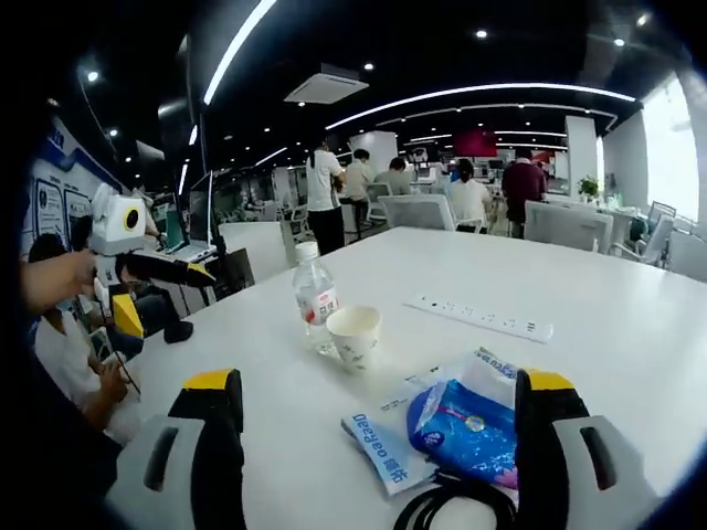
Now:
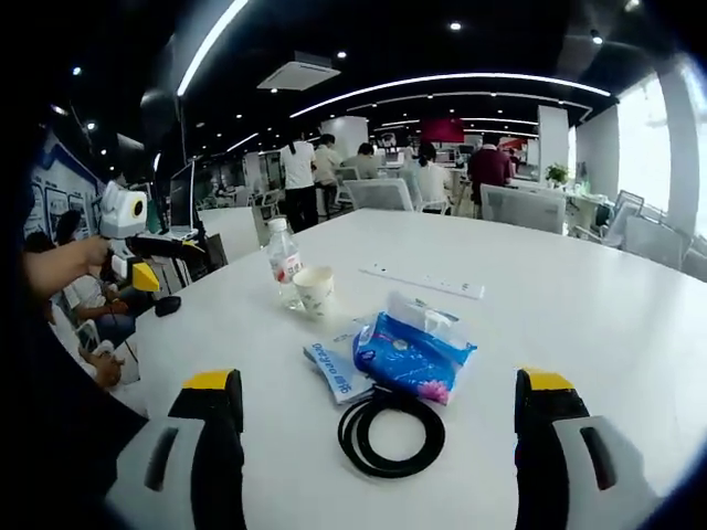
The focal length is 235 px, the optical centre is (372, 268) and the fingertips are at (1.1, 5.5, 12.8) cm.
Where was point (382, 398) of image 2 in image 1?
[447, 486]
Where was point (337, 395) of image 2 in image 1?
[389, 486]
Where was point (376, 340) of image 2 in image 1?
[443, 417]
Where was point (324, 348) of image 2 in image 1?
[369, 420]
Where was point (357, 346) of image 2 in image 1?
[416, 422]
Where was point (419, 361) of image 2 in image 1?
[500, 445]
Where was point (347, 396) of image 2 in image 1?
[402, 487]
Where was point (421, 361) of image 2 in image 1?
[503, 446]
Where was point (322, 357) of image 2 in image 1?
[367, 435]
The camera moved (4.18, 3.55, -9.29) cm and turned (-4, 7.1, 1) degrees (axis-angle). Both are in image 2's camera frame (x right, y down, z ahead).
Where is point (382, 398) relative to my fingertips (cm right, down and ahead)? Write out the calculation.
In image 1: (447, 486)
Lens distortion: too large to triangulate
Estimated depth: about 25.1 cm
Right of the camera: about 1.2 cm
Down from the camera: about 15.5 cm
Offset = (right, down, depth) - fingertips = (1.2, 15.5, 25.1) - (1.1, 5.5, 12.8) = (0.1, 10.0, 12.3) cm
Between the fingers? no
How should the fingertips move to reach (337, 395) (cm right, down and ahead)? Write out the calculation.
In image 1: (389, 486)
Lens distortion: too large to triangulate
Estimated depth: about 25.2 cm
Right of the camera: about -4.3 cm
Down from the camera: about 15.4 cm
Offset = (right, down, depth) - fingertips = (-4.3, 15.4, 25.2) - (1.1, 5.5, 12.8) = (-5.4, 9.9, 12.4) cm
Between the fingers? no
